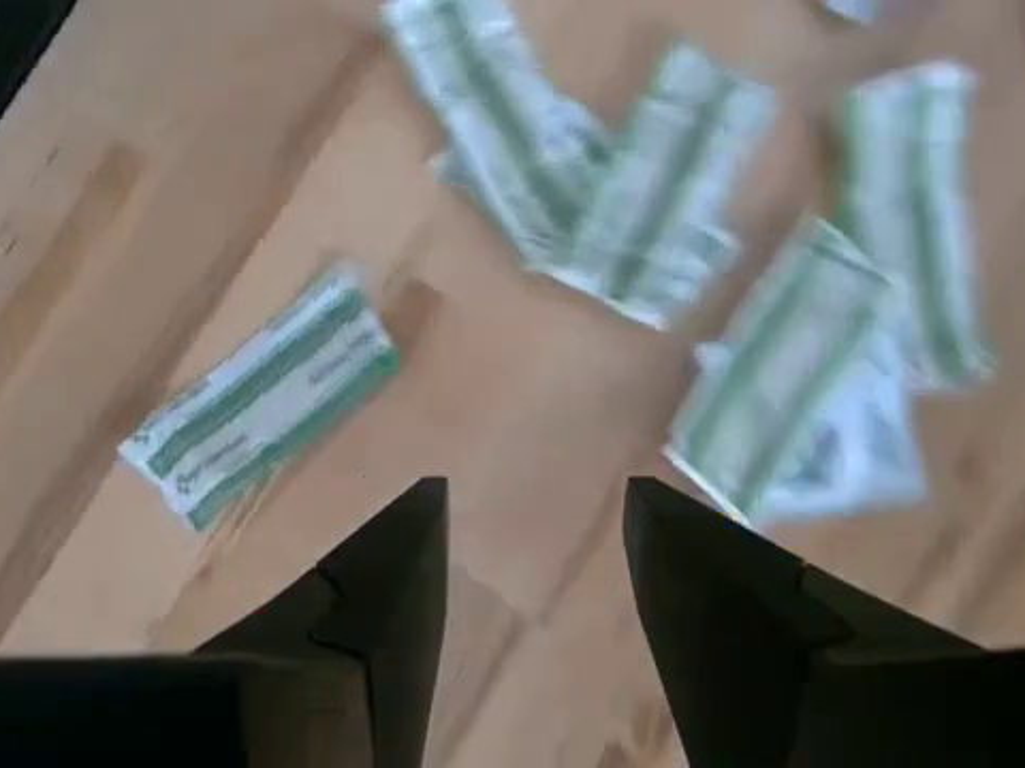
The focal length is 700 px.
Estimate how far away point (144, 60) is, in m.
0.216
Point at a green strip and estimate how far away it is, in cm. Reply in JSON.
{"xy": [255, 387], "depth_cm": 20.4}
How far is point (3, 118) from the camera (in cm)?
21.8
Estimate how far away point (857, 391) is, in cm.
19.2
